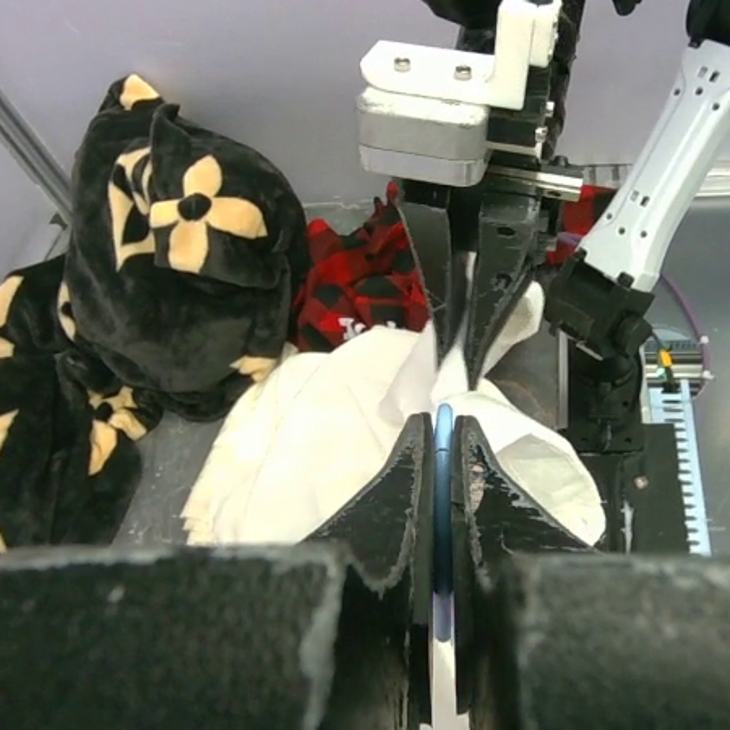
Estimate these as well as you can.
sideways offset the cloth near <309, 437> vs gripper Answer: left: 12.5 centimeters
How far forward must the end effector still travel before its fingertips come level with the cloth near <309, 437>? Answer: around 21.3 centimeters
